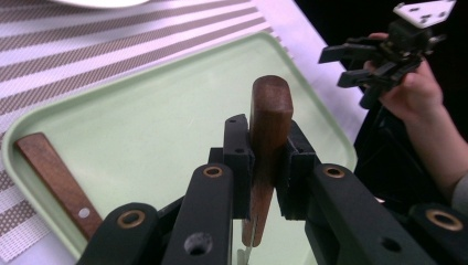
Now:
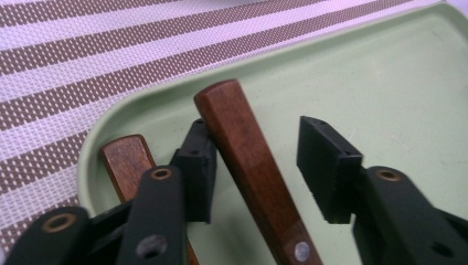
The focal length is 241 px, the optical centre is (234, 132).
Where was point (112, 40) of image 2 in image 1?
[8, 72]
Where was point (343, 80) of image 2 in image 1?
[188, 87]
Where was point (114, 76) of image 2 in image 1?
[15, 97]
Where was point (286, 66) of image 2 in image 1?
[145, 82]
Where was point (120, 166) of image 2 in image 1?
[31, 150]
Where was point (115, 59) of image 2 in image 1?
[13, 85]
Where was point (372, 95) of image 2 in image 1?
[209, 96]
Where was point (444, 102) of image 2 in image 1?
hidden
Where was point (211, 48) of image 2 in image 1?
[90, 72]
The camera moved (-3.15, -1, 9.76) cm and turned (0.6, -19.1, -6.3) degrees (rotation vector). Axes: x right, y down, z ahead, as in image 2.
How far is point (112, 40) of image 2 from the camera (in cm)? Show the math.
In image 1: (8, 72)
Lens distortion: small
Corrected for the turn = (8, 72) rotated by (-0.6, 19.1, 6.3) degrees = (132, 71)
Disparity in y = 71 − 40 = 31 px
Pixels from centre = 71 − 132 = -61 px
Depth = (focal length × move down − pixels from centre × move ahead) ÷ disparity = (241 × (-1) − (-61) × 9.76) ÷ 31 = (-241 − (-595.36)) ÷ 31 = 354.36 ÷ 31 = 11.4 cm
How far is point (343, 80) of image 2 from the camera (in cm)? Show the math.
In image 1: (188, 87)
Lens distortion: small
Corrected for the turn = (188, 87) rotated by (-0.6, 19.1, 6.3) degrees = (274, 89)
Disparity in x = 274 − 343 = -69 px
Pixels from centre = 274 − 234 = 40 px
Depth = (focal length × move right − pixels from centre × move ahead) ÷ disparity = (241 × (-3.15) − 40 × 9.76) ÷ (-69) = (-759.15 − 390.4) ÷ (-69) = -1149.55 ÷ (-69) = 16.7 cm
